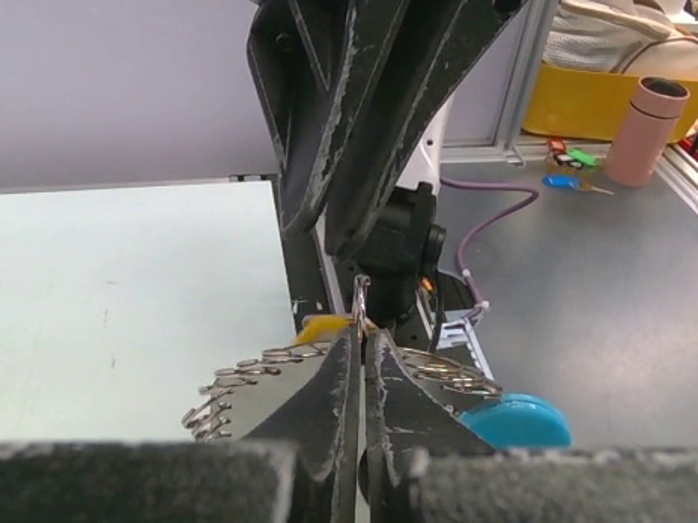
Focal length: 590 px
Compare the point at 656,212 with the point at 291,92: which one is closer to the camera? Answer in a sentence. Answer: Depth-wise, of the point at 656,212 and the point at 291,92, the nearer is the point at 291,92.
Distance from camera: which is greater, the point at 152,436 or the point at 563,157? Answer in a sentence. Answer: Seen from the camera, of the point at 152,436 and the point at 563,157 the further one is the point at 563,157.
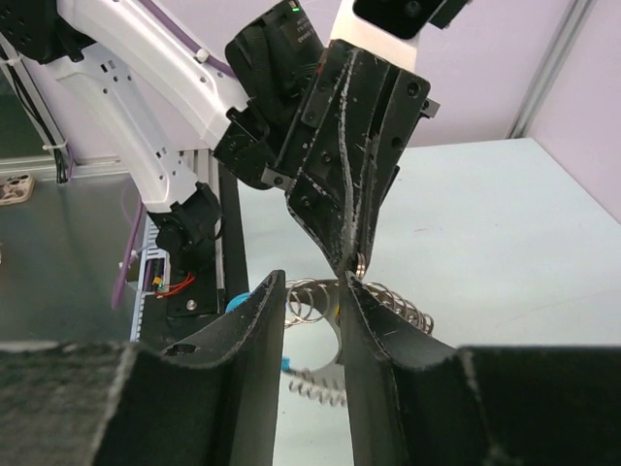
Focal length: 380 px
Compare the point at 453,53 with the point at 27,29: which one is closer to the camera? Answer in a sentence. Answer: Depth-wise, of the point at 453,53 and the point at 27,29, the nearer is the point at 27,29.
Distance from camera: which is greater, the point at 566,323 or the point at 59,200? Answer in a sentence. Answer: Seen from the camera, of the point at 566,323 and the point at 59,200 the further one is the point at 59,200.
